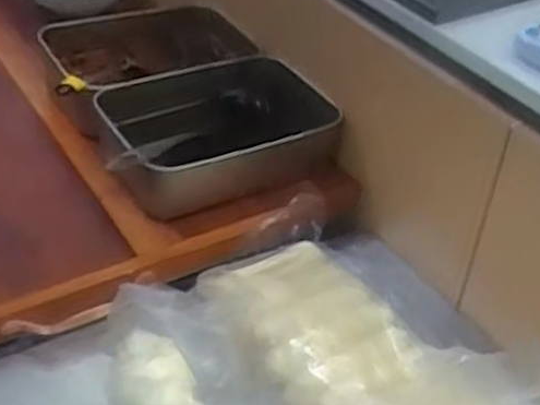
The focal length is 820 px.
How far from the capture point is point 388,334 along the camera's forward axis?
0.62 metres

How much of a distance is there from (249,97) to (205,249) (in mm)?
202

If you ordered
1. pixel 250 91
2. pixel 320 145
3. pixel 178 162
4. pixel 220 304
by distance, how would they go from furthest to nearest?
pixel 250 91 → pixel 320 145 → pixel 178 162 → pixel 220 304

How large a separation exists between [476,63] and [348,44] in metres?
0.30

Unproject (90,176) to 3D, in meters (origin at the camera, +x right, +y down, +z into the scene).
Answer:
(-0.161, -0.024, 0.732)

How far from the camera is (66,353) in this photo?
627 millimetres

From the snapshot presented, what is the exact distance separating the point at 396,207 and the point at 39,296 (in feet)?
1.37

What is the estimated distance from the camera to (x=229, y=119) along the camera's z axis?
82.9 centimetres

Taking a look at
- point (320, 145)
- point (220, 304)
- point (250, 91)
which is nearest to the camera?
point (220, 304)

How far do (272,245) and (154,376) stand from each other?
0.16 meters

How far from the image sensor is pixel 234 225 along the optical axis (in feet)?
2.32

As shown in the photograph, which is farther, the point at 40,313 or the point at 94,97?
the point at 94,97

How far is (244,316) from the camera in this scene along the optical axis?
23.39 inches

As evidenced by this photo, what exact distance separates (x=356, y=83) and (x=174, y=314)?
42.9 cm

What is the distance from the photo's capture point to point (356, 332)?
62.3 centimetres

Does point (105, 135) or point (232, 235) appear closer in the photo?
point (232, 235)

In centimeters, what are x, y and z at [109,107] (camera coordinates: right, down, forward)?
(-14.9, -8.8, 75.8)

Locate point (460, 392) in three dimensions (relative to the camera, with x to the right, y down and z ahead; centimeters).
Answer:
(11.6, 11.5, 49.8)

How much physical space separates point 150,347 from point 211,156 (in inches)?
6.46

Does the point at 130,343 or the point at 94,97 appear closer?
the point at 130,343

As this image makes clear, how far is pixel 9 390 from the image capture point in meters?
0.60

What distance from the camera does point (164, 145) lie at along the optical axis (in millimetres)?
708

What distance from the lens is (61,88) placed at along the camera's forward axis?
28.31 inches
